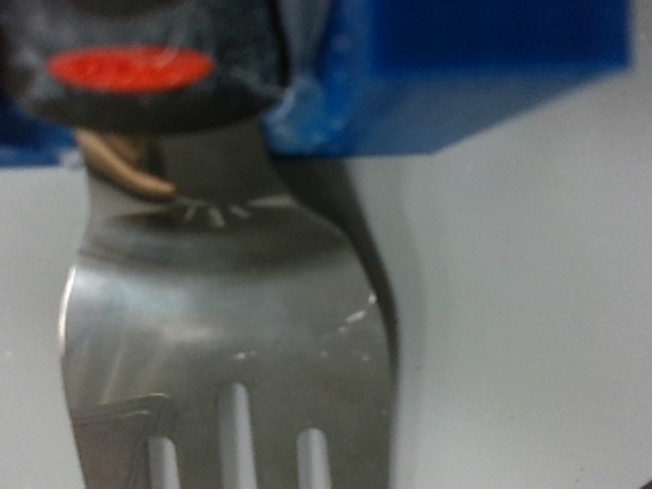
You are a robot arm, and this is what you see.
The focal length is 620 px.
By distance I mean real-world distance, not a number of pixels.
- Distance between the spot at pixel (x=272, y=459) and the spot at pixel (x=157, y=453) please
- 1.5cm.
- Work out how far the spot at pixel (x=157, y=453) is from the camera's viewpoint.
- 8.5cm.
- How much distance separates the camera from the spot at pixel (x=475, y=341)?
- 8.9cm.
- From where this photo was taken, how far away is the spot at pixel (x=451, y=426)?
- 9.4cm.
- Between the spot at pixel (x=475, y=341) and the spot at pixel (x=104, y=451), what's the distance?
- 5.3cm.
